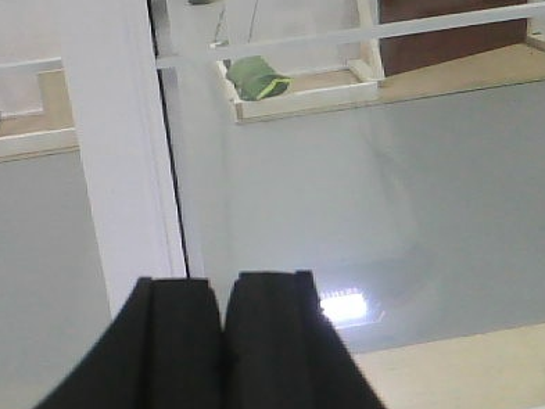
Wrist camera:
pixel [129, 53] depth (from camera): 52.8 centimeters.
pixel [36, 42] depth beyond pixel [340, 398]: 42.9 centimeters.
depth at pixel [133, 379]: 8.9 centimeters.
greater camera distance (pixel [283, 280], pixel [250, 372]): Pixel [283, 280].
